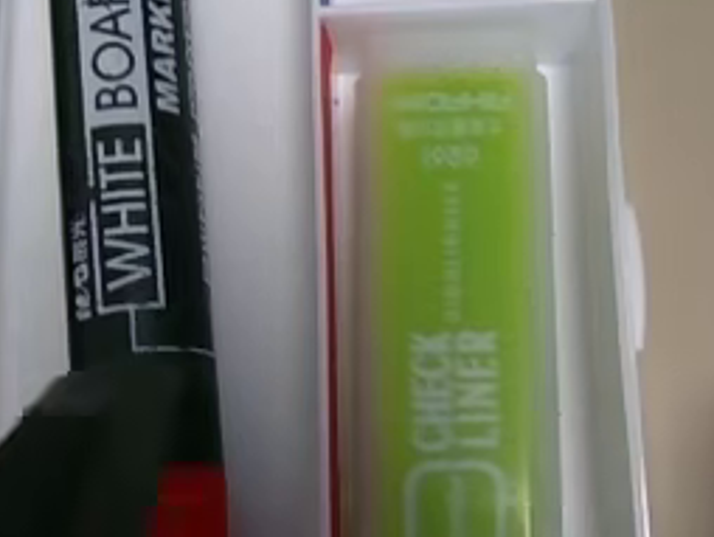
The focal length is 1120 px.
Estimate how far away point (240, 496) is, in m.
0.141
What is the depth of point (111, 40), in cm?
14.2
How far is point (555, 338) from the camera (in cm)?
14.0
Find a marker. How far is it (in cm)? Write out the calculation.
Location: (125, 82)
Edge pixels: (66, 277), (206, 266)
Apparent span = sqrt((206 - 66)**2 + (277 - 266)**2) = 140 px
Physical span ~ 1.7 cm
Depth = focal length * physical span / apparent span = 1120 * 1.7 / 140 = 13.6 cm
